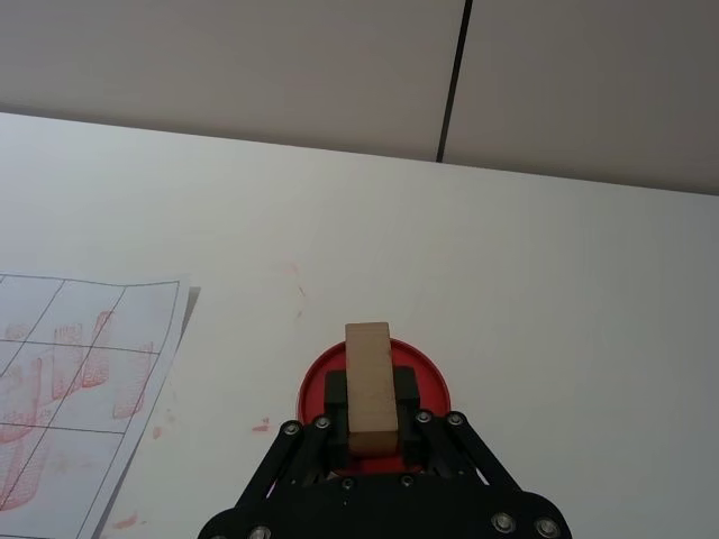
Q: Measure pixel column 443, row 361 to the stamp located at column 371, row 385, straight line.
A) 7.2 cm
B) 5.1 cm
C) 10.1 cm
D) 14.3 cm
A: A
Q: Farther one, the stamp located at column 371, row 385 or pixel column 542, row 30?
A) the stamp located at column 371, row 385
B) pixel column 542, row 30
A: B
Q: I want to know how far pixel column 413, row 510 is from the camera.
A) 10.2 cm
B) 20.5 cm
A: A
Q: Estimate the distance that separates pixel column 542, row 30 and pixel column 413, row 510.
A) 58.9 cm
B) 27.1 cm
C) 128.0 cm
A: B
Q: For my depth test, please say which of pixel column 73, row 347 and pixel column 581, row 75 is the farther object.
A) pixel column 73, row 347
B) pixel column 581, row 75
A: B
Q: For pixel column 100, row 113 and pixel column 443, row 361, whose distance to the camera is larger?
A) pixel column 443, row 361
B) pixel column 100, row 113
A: B
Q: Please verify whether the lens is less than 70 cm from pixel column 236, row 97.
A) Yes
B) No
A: A
